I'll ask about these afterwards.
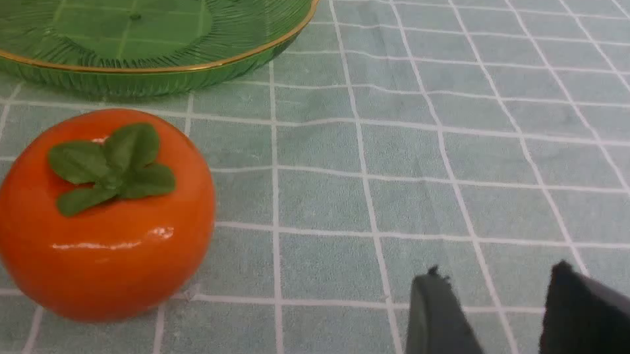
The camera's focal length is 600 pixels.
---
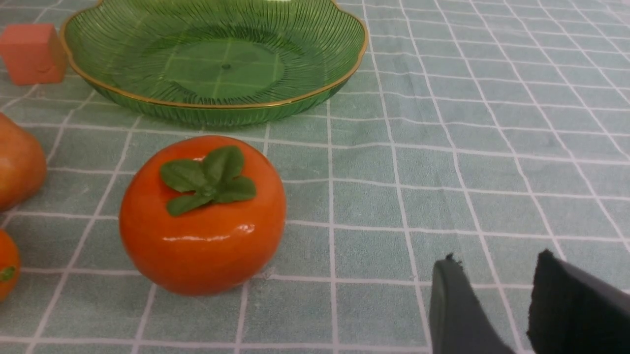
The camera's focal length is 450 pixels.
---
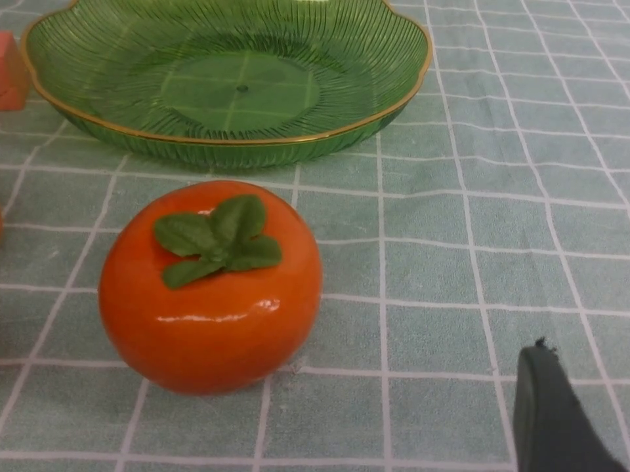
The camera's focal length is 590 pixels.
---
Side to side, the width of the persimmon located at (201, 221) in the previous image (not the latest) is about 8.4cm.
